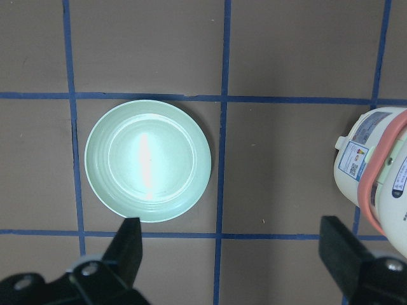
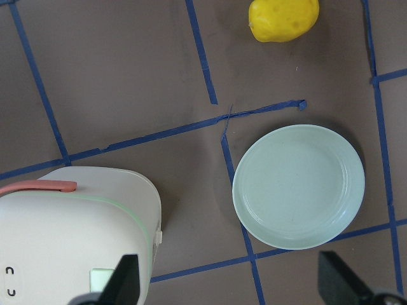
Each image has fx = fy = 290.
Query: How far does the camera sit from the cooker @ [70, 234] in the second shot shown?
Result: 289 mm.
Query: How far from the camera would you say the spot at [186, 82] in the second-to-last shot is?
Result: 471 mm.
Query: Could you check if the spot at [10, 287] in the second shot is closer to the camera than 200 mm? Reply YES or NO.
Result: NO.
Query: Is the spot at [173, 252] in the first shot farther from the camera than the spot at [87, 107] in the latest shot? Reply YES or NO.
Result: YES.
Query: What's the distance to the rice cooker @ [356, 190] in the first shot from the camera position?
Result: 398 mm.
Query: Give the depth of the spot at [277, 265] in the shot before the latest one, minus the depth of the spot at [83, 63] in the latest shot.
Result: 90 mm.
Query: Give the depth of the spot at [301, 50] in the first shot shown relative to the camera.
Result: 467 mm.
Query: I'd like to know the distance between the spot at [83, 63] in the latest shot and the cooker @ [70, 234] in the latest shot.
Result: 255 mm.
